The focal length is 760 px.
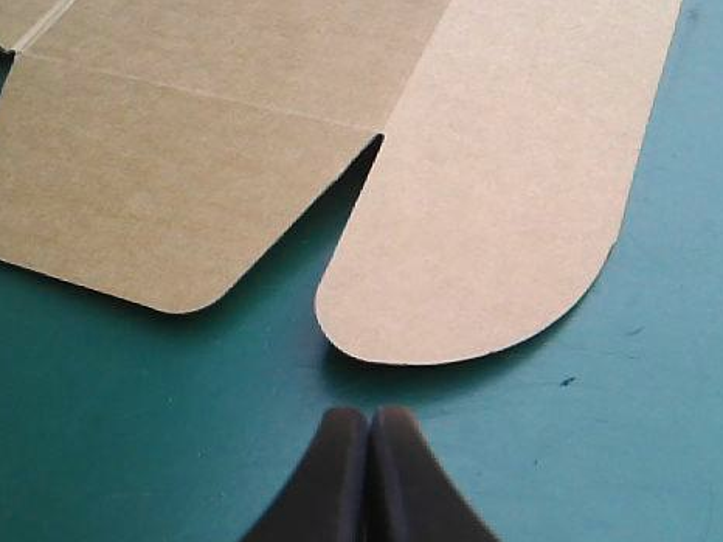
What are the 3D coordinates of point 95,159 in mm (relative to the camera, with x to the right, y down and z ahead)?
(-112, -47, 324)

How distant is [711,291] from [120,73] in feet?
0.876

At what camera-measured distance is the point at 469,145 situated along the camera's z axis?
327mm

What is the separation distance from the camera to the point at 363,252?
0.971 feet

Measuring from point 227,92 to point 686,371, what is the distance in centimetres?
22.1

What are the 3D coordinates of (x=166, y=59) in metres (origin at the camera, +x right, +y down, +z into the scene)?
(-0.090, -0.098, 0.355)

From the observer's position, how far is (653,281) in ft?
0.950

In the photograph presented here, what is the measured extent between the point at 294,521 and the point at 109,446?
0.624ft

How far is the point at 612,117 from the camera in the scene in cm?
33.6

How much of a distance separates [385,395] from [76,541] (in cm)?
10.8

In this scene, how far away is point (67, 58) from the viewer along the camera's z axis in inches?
14.07

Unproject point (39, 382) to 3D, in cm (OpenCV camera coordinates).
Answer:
(-11.2, 3.9, 27.0)

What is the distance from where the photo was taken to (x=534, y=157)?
32.3cm

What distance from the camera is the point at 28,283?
0.292m

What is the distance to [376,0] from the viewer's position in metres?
0.380

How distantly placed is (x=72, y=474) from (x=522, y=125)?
0.224 meters

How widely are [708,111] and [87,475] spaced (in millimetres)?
290

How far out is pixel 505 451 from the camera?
25.5cm
